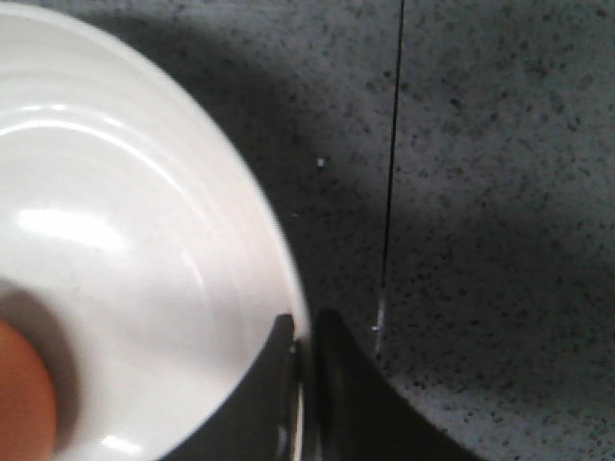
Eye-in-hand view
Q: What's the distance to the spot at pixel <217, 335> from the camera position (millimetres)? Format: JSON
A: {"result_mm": 150}
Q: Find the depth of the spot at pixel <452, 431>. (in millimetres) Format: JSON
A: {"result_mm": 161}
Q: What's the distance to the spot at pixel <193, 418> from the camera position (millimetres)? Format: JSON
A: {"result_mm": 153}
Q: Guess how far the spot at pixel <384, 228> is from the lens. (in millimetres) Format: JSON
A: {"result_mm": 161}
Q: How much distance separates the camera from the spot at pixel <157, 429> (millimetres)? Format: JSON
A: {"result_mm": 155}
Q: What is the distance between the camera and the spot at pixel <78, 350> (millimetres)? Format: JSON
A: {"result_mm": 161}
